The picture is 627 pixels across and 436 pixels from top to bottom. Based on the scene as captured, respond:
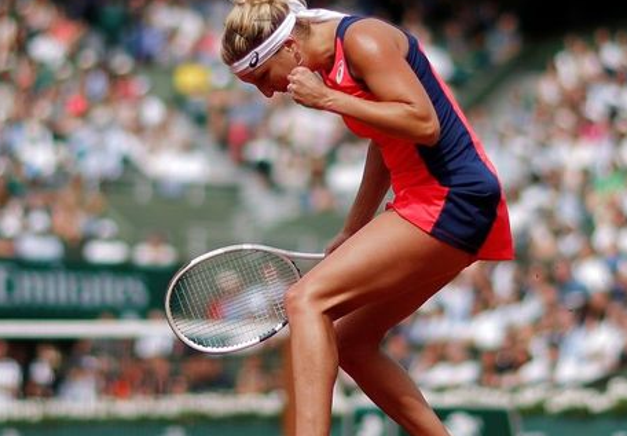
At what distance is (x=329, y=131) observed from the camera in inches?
1033

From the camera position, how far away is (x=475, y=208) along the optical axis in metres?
7.04

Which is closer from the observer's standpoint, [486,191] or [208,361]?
[486,191]

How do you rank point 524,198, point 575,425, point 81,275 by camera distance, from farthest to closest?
point 524,198 → point 81,275 → point 575,425

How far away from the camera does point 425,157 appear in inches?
277

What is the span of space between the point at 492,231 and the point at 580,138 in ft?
56.5

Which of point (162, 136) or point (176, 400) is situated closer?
point (176, 400)

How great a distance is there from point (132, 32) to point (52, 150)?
4933mm

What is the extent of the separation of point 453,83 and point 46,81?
25.2 ft

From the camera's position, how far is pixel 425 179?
278 inches

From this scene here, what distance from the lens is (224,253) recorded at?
25.7ft

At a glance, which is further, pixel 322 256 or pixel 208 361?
pixel 208 361

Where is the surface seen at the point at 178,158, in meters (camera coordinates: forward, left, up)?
(25.22, 2.03, 0.89)

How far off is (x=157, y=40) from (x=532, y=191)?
7.30m

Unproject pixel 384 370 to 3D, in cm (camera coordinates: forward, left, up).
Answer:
(742, -31, -68)

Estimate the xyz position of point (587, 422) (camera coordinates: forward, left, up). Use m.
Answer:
(16.55, -2.72, -2.03)

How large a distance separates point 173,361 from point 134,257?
2.51 meters

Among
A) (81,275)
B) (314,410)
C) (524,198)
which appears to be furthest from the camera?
(524,198)

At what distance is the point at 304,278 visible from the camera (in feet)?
22.9

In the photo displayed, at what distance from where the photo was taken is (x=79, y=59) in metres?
26.1

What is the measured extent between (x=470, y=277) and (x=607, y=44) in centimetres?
688

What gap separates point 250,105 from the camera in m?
26.5

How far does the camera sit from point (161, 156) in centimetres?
2507
